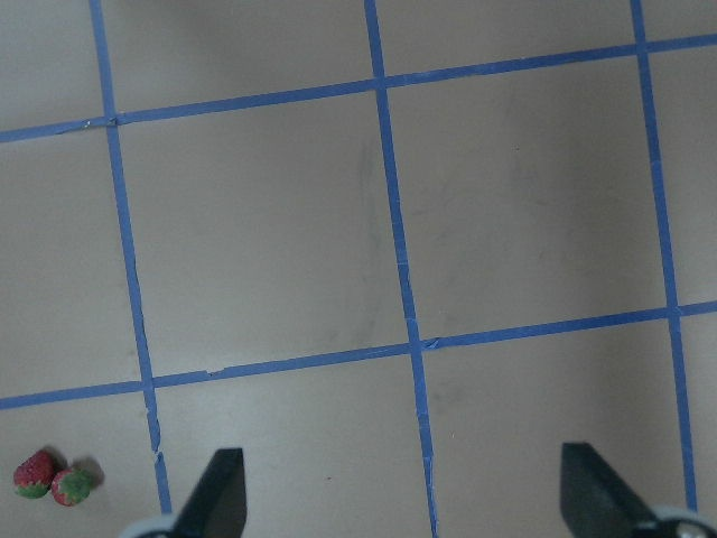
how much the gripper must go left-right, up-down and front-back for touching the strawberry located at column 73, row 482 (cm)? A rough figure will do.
26 centimeters left / 16 centimeters down / 27 centimeters forward
